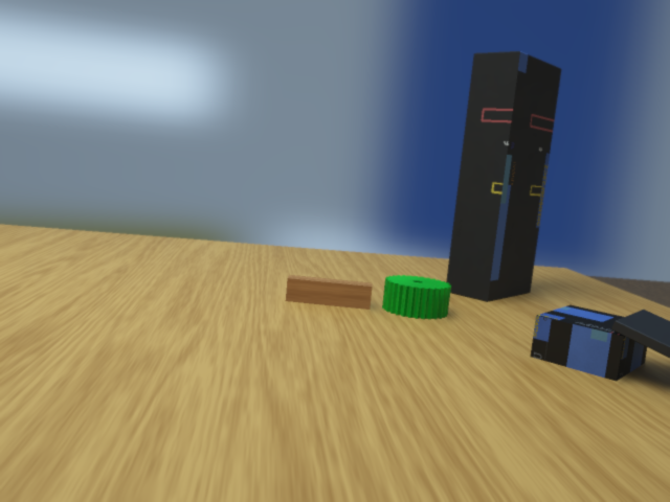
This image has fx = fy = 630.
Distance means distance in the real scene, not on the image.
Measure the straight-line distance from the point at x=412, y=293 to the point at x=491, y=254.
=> 11.1 cm.
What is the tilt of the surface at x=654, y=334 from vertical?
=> 77 deg.
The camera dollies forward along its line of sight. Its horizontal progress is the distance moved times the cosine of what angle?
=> 8 deg.
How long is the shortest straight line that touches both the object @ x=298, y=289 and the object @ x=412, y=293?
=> 0.9 cm.
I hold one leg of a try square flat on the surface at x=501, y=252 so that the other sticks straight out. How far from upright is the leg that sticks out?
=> 90 deg.
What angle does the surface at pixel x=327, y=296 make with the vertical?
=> 0 deg.
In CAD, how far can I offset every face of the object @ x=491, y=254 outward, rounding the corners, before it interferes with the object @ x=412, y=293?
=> 6.3 cm.
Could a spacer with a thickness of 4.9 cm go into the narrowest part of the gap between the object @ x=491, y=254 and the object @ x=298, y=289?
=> Yes.
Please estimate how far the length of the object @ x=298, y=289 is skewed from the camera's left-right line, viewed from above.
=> 2 deg.
